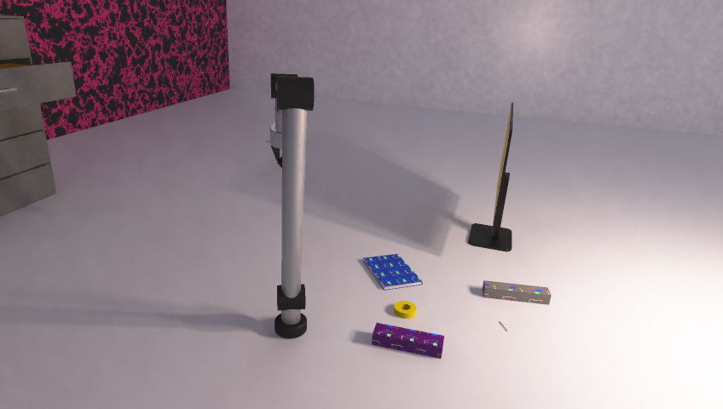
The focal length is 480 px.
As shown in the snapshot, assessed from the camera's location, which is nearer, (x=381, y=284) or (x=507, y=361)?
(x=507, y=361)

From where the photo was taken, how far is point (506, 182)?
1.863 meters

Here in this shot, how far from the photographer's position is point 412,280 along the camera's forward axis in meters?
1.598

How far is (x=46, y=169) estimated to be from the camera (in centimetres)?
207.3

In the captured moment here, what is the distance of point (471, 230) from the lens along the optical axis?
2022 mm

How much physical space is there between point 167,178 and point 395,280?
1431 millimetres

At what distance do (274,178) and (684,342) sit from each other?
1.876 meters

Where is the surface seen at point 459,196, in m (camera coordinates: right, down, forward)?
(0.497, -0.041, 2.436)

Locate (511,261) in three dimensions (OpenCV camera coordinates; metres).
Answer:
(0.567, 0.214, 1.803)

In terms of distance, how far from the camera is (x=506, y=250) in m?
1.870

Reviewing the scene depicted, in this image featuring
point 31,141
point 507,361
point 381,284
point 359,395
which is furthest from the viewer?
point 31,141

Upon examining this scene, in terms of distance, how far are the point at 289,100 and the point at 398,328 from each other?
2.270 ft

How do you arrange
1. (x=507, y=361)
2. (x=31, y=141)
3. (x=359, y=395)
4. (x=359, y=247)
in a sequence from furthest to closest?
(x=31, y=141)
(x=359, y=247)
(x=507, y=361)
(x=359, y=395)

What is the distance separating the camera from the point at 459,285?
161.7 centimetres

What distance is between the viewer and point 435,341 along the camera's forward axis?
126.6cm

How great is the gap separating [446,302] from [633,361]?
1.740ft

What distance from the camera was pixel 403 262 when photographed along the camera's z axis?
171.1cm

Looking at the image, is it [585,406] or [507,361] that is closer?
[585,406]

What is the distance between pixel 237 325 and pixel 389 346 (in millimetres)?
428

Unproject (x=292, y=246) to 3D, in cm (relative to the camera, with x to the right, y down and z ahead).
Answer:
(-16.8, 10.3, 117.4)

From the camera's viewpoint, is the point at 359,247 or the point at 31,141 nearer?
the point at 359,247

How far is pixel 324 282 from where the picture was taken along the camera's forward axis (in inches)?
62.23

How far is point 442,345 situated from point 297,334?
1.266 feet
